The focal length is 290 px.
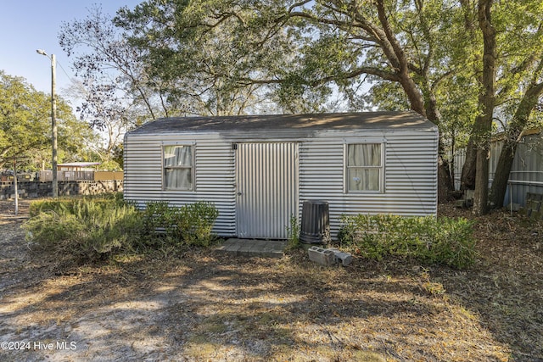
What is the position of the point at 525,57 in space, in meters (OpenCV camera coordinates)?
(6.79, -3.31, 7.73)

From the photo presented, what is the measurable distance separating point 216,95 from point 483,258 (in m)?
9.23

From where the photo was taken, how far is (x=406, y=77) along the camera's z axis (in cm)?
935

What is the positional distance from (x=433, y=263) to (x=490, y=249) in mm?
1926

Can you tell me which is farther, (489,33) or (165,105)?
(165,105)

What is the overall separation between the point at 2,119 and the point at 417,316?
23718mm

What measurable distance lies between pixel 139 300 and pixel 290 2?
8311mm

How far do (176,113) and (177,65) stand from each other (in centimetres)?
713

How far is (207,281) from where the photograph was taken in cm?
414

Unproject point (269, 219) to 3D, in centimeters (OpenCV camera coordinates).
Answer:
(-4, 80, 609)

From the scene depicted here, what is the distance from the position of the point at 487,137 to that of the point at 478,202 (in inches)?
71.0

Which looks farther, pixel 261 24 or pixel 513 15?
pixel 261 24

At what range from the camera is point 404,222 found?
469cm

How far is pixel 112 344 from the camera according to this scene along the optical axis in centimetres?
260

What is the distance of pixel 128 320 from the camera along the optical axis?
3.03 m

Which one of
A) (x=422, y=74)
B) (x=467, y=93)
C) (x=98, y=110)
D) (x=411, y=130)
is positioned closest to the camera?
(x=411, y=130)

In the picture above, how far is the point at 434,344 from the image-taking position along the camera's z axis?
8.41 ft

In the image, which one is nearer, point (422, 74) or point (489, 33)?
point (489, 33)

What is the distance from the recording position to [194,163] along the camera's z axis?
20.8ft

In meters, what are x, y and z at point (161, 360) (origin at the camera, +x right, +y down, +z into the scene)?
(-0.90, 1.47, 2.36)

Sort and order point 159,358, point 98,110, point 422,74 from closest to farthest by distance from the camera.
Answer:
point 159,358, point 422,74, point 98,110

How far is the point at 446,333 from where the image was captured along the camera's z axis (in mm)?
2744

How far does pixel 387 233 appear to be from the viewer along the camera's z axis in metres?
4.76
